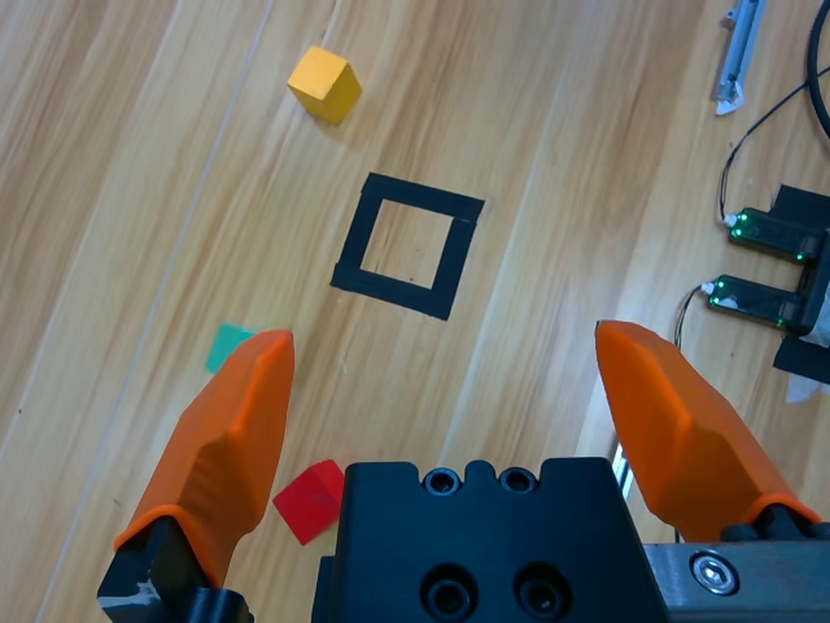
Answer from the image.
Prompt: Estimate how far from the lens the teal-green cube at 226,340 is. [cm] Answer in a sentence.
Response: In this image, the depth of the teal-green cube at 226,340 is roughly 39.1 centimeters.

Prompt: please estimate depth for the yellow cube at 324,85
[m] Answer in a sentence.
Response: Looking through the camera, the yellow cube at 324,85 is about 0.410 meters away.

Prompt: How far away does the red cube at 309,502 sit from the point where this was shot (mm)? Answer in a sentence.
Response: The camera sees the red cube at 309,502 at a depth of 357 millimeters.

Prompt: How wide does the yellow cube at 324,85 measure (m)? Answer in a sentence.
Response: Edge to edge, the yellow cube at 324,85 spans 0.054 meters.

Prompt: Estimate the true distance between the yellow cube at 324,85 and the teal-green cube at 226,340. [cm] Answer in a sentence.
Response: A string stretched from the yellow cube at 324,85 to the teal-green cube at 226,340 would measure 21.9 centimeters.

